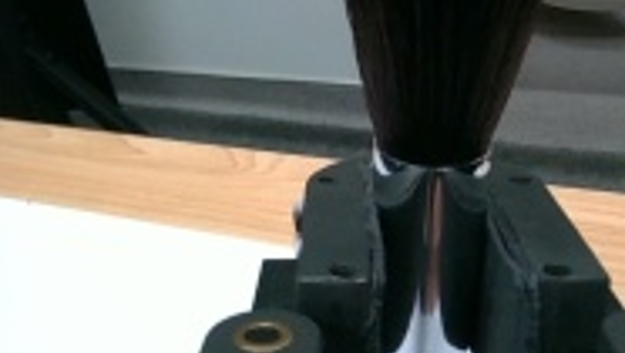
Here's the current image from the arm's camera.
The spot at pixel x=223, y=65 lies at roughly 1.667 metres from the camera.
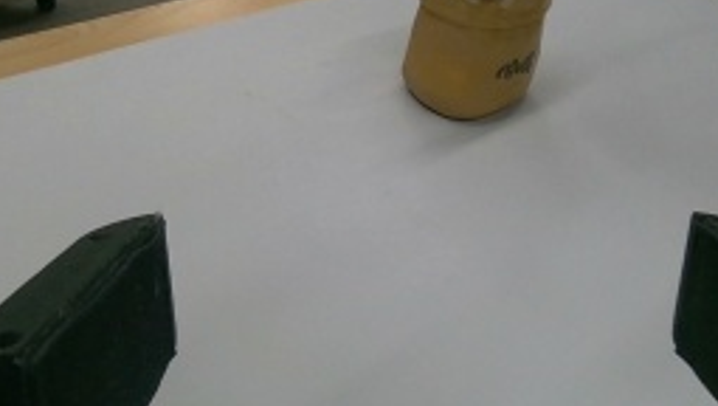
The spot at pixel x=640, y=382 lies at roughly 0.243 metres from the camera.
